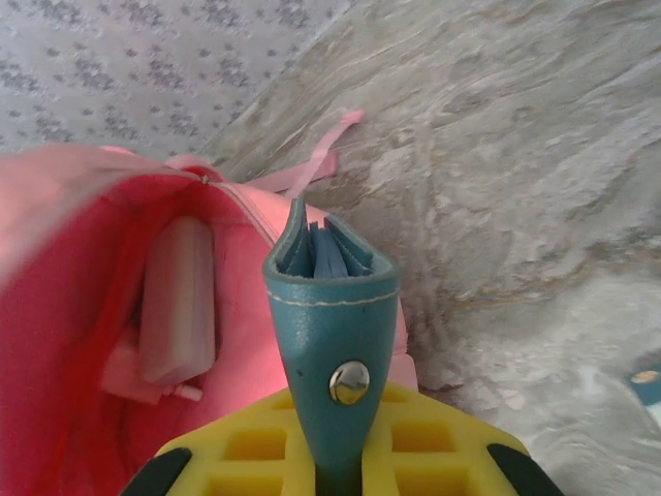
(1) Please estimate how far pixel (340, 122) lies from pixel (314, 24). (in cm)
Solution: 17.6 cm
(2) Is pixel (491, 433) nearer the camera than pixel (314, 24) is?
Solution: yes
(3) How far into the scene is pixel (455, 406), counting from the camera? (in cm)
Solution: 28.0 cm
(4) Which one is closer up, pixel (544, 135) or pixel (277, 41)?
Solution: pixel (544, 135)
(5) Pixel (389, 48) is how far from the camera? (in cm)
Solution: 41.9 cm
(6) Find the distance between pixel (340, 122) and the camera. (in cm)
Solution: 43.5 cm
